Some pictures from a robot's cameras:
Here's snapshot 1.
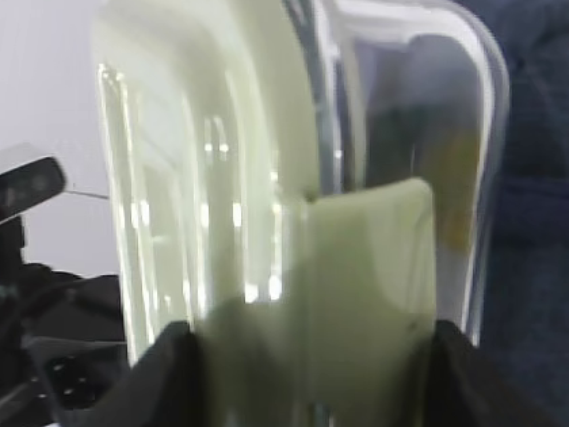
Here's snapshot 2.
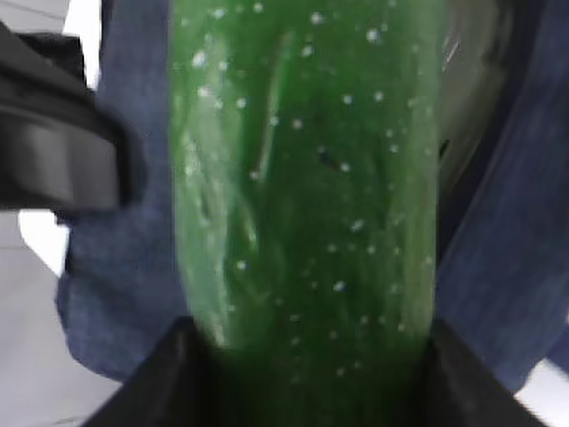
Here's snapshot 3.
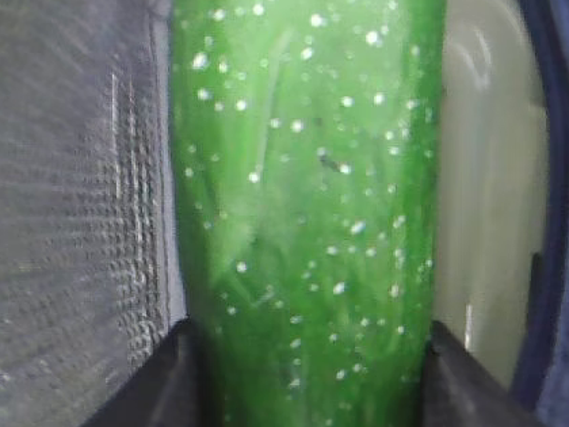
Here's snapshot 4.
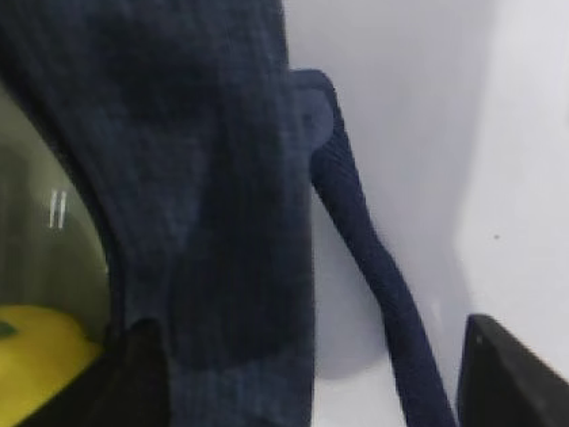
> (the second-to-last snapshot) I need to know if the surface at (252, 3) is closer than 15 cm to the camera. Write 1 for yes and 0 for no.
1
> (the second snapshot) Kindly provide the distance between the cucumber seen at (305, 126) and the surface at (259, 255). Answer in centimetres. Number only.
1.9
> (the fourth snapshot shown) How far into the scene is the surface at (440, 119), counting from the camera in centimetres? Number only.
20.7
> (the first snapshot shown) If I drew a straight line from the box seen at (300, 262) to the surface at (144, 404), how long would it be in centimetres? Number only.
2.8
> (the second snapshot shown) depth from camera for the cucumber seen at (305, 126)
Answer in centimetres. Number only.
8.8
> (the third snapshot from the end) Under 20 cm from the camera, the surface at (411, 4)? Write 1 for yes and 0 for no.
1
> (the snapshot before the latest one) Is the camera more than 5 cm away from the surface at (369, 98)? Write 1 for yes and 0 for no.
1
